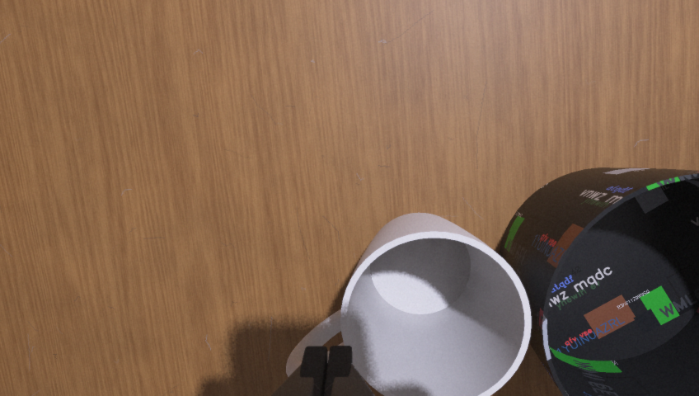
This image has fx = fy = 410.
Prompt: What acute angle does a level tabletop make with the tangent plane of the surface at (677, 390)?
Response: 88 deg

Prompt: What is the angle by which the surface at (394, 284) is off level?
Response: 0 deg

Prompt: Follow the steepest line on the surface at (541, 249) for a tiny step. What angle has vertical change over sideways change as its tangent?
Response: 89 deg

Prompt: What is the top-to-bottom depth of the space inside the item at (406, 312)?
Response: 3 inches

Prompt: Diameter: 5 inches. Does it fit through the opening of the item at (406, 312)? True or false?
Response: false

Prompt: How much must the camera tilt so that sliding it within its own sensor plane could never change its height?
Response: 9 deg

